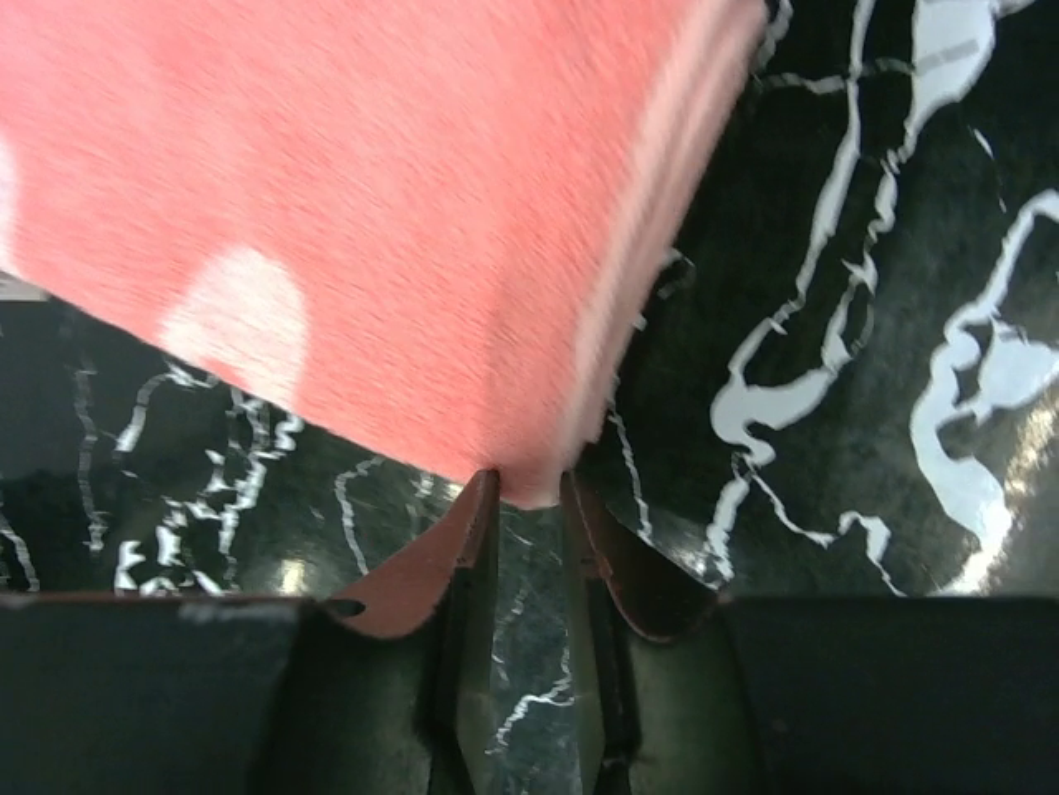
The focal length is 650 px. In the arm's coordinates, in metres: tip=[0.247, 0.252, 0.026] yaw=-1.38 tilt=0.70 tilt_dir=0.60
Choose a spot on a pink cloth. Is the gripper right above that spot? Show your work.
Pink cloth: pixel (394, 214)
Where the gripper would land: (529, 487)
Gap right in the image: about -0.025 m
Gap up in the image: about 0.061 m
Image right, in the arm's axes = (cos(yaw), sin(yaw)) = (cos(-1.38), sin(-1.38)) = (0.190, -0.982)
Image up, in the arm's axes = (-sin(yaw), cos(yaw)) = (0.982, 0.190)
Move = gap right * image right + gap up * image up = -0.025 * (0.190, -0.982) + 0.061 * (0.982, 0.190) = (0.055, 0.036) m
Goal = tip + move = (0.247, 0.252) + (0.055, 0.036) = (0.302, 0.288) m
Distance to move = sqrt(0.055^2 + 0.036^2) = 0.066 m
Lined up (within 0.02 m)? 0.066 >= 0.02, so no
